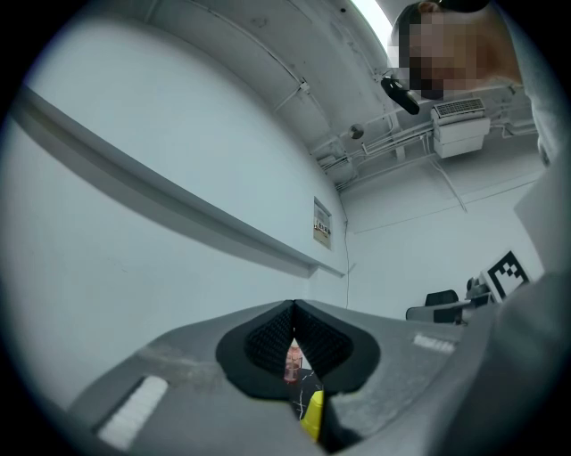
Measured from the camera, the point at column 365, row 148 is five feet away.
The picture puts the point at column 309, row 277 at a depth of four feet.
The distance from the camera to the point at column 334, row 208 comes out to six feet.
Between the point at column 216, row 254 and the point at column 326, row 253, the object deeper in the scene is the point at column 326, row 253.
The point at column 371, row 272 lies at roughly five feet from the camera.
The estimated depth of the point at column 326, row 127 from the camera is five feet.
